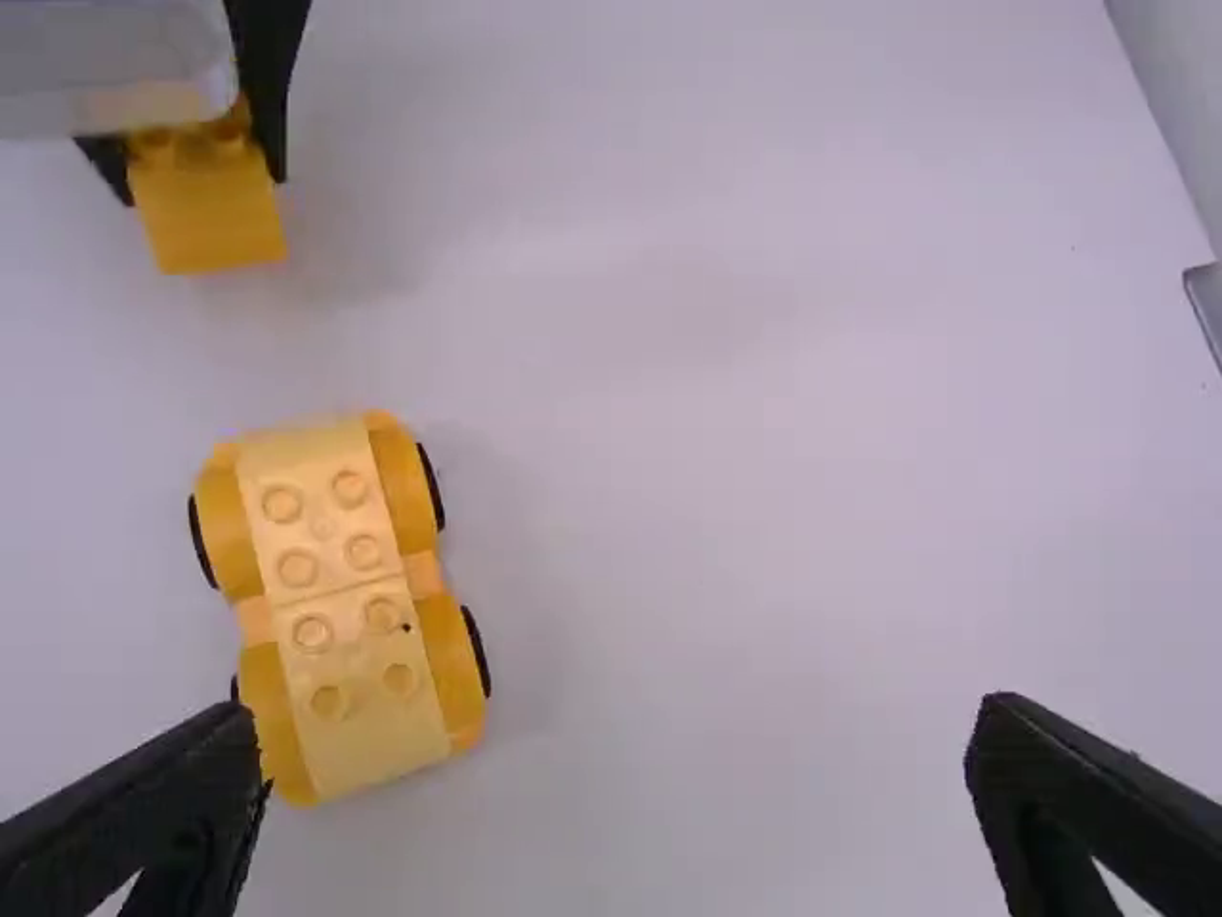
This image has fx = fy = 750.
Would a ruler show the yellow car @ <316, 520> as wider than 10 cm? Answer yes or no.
no
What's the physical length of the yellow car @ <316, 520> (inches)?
Around 3.5 in, longest side.
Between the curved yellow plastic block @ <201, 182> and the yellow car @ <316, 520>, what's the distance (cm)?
Just about 9.1 cm.
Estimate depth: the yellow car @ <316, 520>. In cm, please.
17.9 cm.
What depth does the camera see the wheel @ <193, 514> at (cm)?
Estimated at 18.6 cm.
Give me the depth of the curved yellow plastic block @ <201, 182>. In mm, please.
That's 188 mm.
